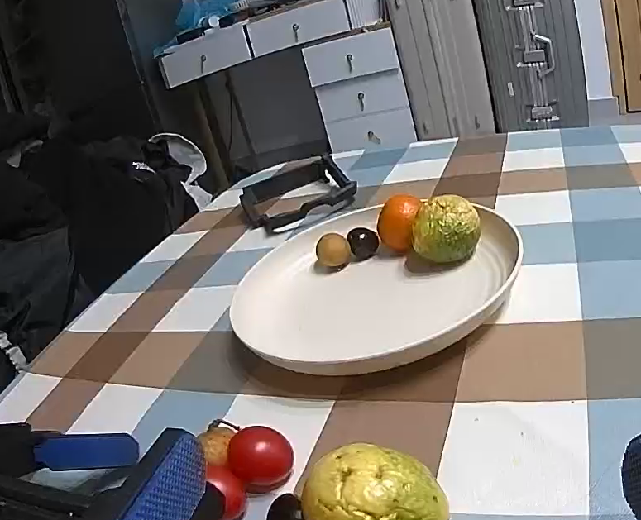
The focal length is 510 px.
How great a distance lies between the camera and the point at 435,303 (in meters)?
0.313

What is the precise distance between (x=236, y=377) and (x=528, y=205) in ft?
0.910

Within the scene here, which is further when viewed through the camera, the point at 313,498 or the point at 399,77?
the point at 399,77

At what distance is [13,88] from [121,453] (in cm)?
287.9

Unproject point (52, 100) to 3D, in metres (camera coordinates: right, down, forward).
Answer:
(-1.398, -0.818, 2.249)

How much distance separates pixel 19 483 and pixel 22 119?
96.6 cm

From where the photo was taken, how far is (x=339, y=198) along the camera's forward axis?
509 mm

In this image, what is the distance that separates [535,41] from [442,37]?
33.0 centimetres

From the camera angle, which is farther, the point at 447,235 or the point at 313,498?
the point at 447,235

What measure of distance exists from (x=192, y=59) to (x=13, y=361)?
1592 mm

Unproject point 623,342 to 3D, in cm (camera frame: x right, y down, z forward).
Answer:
(15.9, 4.3, 23.1)

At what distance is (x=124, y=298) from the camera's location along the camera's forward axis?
0.496 metres

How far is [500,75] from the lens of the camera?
1.649 m

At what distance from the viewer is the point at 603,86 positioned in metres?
1.977

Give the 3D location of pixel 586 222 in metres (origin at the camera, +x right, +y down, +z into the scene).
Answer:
(0.203, -0.032, 0.352)

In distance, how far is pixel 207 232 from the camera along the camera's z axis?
58.8 centimetres

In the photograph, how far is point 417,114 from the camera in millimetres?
1835

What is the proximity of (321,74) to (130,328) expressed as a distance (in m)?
1.628

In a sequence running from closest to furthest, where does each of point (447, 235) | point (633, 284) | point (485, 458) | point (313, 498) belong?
1. point (313, 498)
2. point (485, 458)
3. point (633, 284)
4. point (447, 235)

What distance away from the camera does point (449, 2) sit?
1.576 metres

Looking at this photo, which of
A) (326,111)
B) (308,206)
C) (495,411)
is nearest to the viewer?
(495,411)

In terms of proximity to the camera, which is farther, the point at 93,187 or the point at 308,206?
the point at 93,187

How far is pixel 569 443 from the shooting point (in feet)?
0.625
